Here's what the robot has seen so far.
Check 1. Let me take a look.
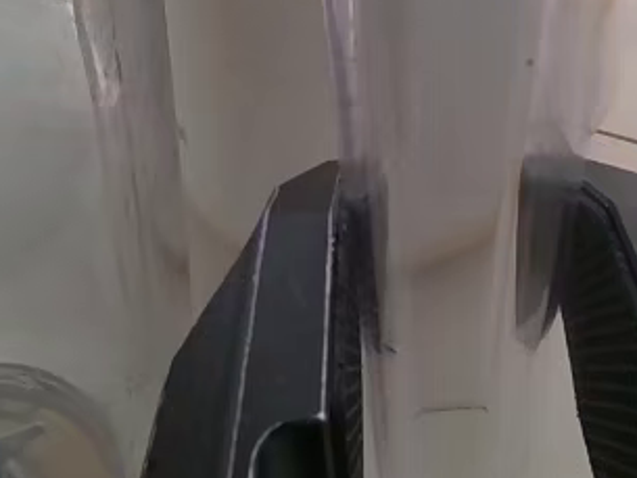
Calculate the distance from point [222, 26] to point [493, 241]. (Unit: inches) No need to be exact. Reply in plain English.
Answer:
About 2 in apart.
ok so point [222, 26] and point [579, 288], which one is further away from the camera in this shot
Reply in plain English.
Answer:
Point [222, 26], by depth.
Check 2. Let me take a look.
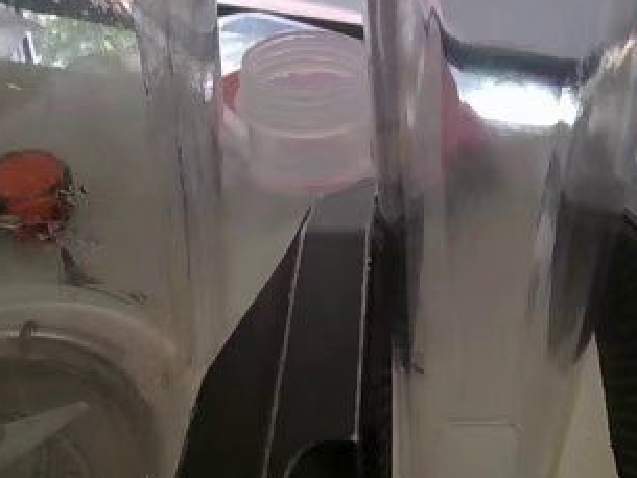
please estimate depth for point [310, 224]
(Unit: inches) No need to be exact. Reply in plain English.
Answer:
It's roughly 3 in from the lens.
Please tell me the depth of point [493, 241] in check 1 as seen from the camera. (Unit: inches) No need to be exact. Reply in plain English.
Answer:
Somewhere near 3 in.
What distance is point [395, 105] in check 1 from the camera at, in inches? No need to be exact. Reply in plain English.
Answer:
It's about 3 in away.
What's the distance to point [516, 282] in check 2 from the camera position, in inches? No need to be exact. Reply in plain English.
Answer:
I'd say 3 in.
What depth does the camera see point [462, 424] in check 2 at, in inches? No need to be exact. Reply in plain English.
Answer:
4 in, roughly.
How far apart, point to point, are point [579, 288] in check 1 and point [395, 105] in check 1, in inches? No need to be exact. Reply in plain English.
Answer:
Somewhere around 1 in.
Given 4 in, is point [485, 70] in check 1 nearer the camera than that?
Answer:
Yes.
